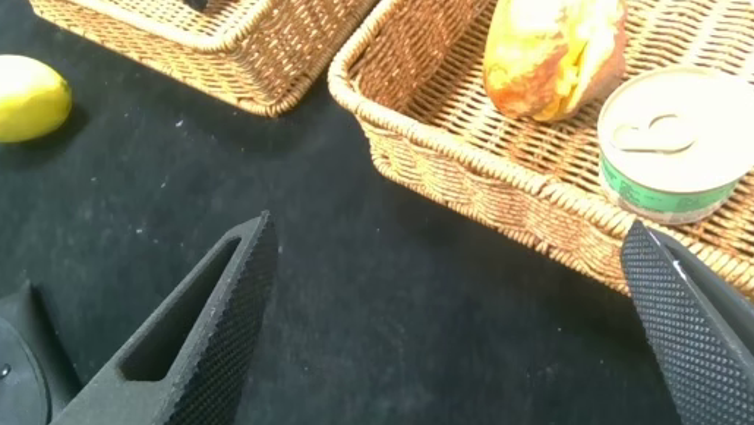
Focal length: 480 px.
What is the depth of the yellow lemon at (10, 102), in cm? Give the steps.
True size ≈ 6.9 cm
Endpoints: (10, 54), (10, 142)
Size in pixels = 142 - 54 = 88 px
Distance from the camera = focal length × true size / size in pixels = 480 × 6.9 / 88 = 37.6 cm
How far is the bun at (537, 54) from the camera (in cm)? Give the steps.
True size ≈ 6.5 cm
Endpoints: (483, 54), (621, 54)
Size in pixels = 621 - 483 = 138 px
Distance from the camera = focal length × true size / size in pixels = 480 × 6.5 / 138 = 22.6 cm
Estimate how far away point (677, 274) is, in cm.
10.1
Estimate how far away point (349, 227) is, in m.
0.285
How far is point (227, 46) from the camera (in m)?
0.281
